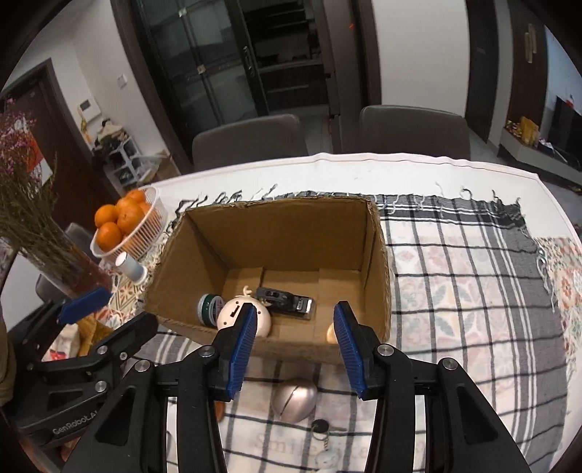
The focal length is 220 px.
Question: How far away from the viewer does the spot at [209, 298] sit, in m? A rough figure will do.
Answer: I'd say 0.29 m.

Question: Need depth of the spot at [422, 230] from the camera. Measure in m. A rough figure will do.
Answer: I'd say 0.36 m.

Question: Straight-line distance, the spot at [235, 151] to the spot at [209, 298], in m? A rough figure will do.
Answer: Roughly 0.49 m.

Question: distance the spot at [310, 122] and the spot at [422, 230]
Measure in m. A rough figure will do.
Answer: Looks like 2.61 m.

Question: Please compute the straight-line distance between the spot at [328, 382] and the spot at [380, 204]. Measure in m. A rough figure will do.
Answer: Around 0.33 m.

